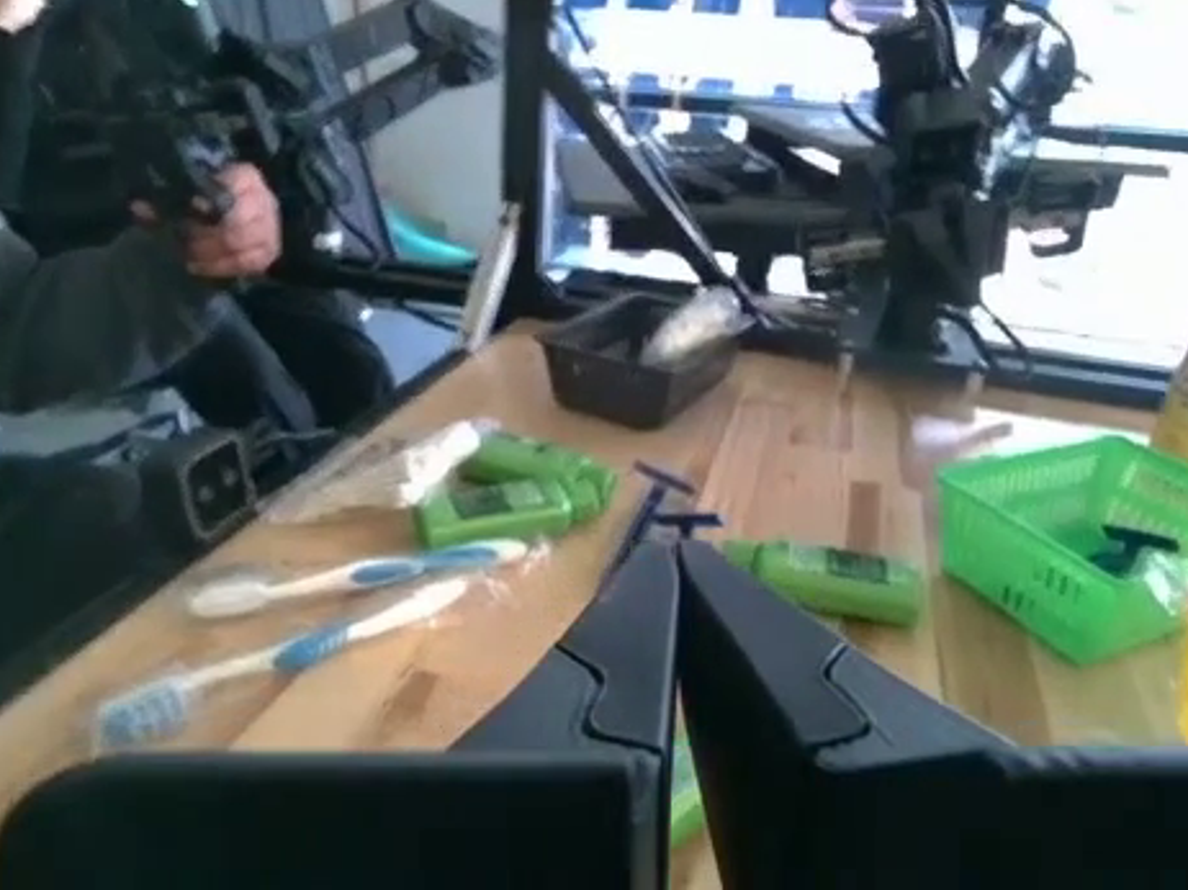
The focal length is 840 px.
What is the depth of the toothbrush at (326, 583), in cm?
40.1
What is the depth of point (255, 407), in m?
1.41
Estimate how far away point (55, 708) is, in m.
0.33
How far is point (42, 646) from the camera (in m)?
0.36
